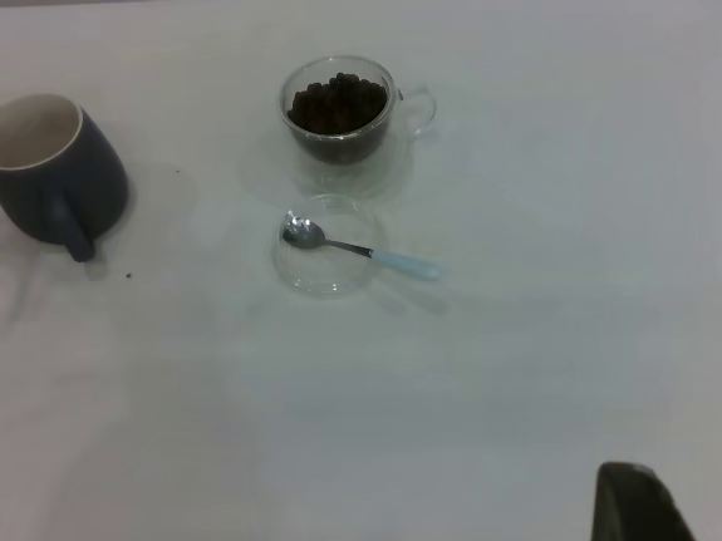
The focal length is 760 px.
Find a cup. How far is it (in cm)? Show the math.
Pixel: (63, 175)
Edges: (64, 98), (64, 245)
Size in pixels = 245 - 98 = 147 px
Actual size ≈ 11.3 cm
Distance from the camera = focal length · actual size / size in pixels = 760 · 11.3 / 147 = 58.4 cm
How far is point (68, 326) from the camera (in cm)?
55.7
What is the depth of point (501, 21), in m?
0.70
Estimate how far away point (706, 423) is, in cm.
49.0
